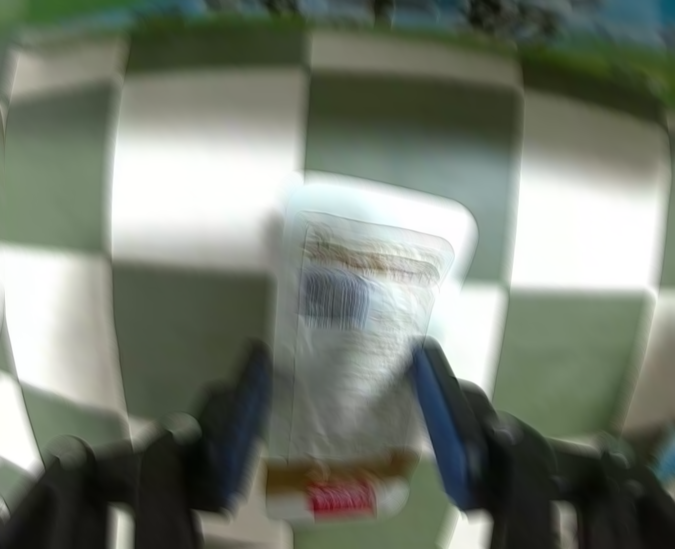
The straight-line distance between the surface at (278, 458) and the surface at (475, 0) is 13.7 centimetres.
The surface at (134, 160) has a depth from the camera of 11.1 centimetres.
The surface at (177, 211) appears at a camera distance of 11.4 centimetres.
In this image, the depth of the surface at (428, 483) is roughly 13.5 centimetres.
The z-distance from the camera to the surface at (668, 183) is 10.7 centimetres.
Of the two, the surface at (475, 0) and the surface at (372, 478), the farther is the surface at (372, 478).
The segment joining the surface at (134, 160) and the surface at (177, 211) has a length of 2.3 centimetres.
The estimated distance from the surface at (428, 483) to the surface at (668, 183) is 14.4 centimetres.
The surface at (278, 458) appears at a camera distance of 11.5 centimetres.
